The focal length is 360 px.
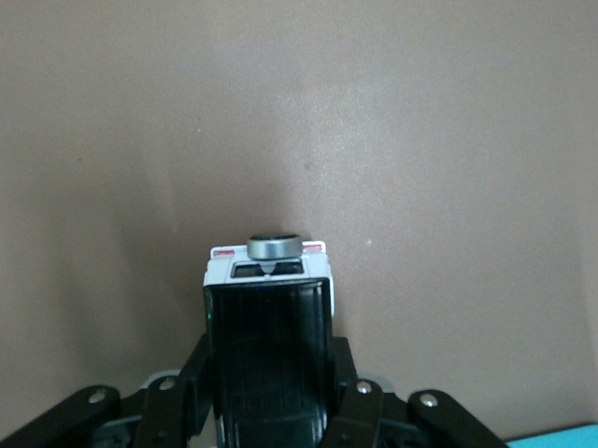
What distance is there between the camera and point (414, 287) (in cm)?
18.0

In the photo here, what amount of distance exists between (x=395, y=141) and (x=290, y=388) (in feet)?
0.386

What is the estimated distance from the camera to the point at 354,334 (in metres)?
0.179

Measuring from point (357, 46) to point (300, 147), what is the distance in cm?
5.3

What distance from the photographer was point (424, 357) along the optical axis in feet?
0.604

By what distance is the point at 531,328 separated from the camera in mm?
188

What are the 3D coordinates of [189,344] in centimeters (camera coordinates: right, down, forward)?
(-5.3, 5.7, 17.2)

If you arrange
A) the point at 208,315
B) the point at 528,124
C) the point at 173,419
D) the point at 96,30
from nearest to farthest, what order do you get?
the point at 173,419, the point at 208,315, the point at 96,30, the point at 528,124

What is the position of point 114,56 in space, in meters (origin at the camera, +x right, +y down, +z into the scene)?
(-0.081, -0.074, 0.156)

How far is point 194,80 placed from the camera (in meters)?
0.160

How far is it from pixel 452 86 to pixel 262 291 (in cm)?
13.2

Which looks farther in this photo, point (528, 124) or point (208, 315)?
point (528, 124)

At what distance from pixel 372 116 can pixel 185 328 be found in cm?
13.3

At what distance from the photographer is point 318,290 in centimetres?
12.5

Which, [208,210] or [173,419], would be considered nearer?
[173,419]

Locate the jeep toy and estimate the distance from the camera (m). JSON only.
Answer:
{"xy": [269, 281], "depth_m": 0.125}

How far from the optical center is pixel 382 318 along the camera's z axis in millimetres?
180

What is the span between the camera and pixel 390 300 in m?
0.179
